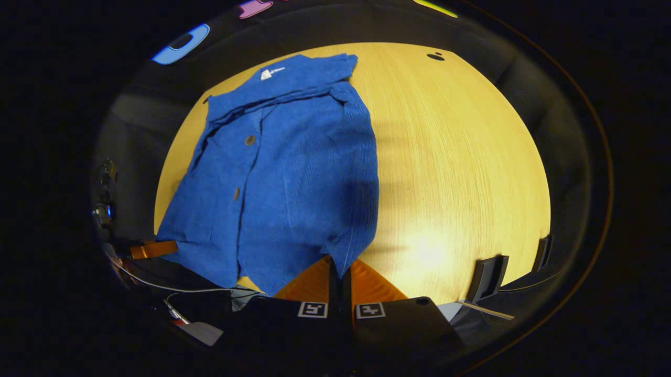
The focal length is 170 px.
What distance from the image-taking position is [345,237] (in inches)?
6.79

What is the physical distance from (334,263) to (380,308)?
0.069m

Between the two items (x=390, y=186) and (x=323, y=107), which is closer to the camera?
(x=390, y=186)

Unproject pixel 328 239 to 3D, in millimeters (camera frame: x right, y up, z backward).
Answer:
(-9, -59, -182)

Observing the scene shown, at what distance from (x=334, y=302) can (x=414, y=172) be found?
18.5 cm

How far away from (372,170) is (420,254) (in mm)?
129

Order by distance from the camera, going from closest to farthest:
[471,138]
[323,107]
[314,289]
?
[314,289]
[471,138]
[323,107]

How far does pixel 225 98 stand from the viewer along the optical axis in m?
0.305

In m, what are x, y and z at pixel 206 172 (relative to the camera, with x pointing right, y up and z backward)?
(-0.268, 0.048, -0.267)

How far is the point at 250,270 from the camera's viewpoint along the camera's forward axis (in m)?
0.181

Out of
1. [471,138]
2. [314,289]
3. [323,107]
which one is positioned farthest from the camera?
[323,107]

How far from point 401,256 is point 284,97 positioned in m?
0.361

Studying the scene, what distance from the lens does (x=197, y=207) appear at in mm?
246

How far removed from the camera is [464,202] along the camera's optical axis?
6.72 inches

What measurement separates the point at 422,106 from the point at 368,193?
0.651ft

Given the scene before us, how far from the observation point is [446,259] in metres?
0.158

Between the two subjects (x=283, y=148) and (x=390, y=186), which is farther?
(x=283, y=148)

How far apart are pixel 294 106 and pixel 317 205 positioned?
0.218 meters

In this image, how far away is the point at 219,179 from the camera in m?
0.247

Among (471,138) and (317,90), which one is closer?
(471,138)

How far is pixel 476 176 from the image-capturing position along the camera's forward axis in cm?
17.3

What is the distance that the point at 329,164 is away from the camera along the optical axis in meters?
0.212

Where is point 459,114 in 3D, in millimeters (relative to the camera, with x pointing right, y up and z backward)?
(210, 151, -200)
